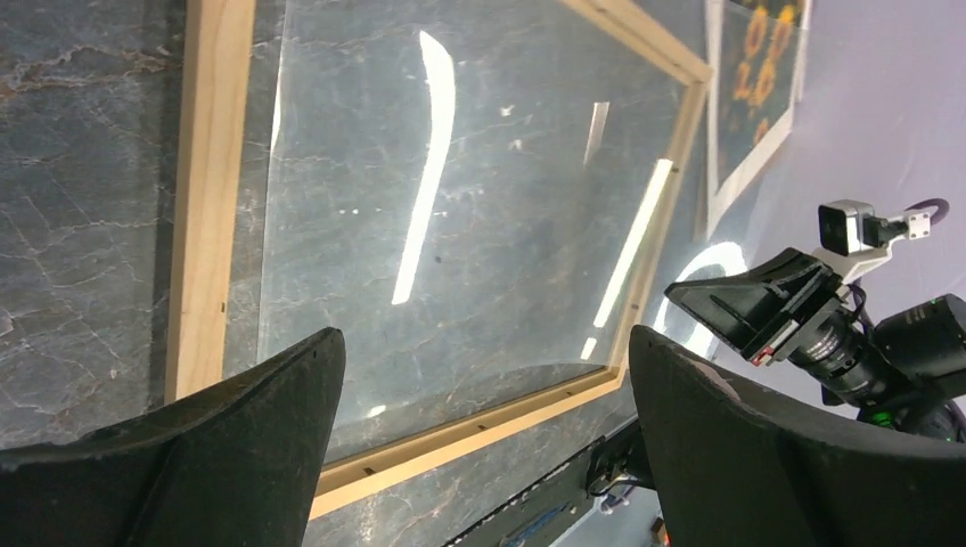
Input: How far past the fingertips, in the pointing direction, is the pane at column 451, row 204?
[a] 5.5in
[b] 3.1in
Output: [a] 5.5in
Input: Relative to my fingertips, how far to the side is the pane at column 451, row 204?
[a] right 0.8in
[b] left 0.8in
Output: [b] left 0.8in
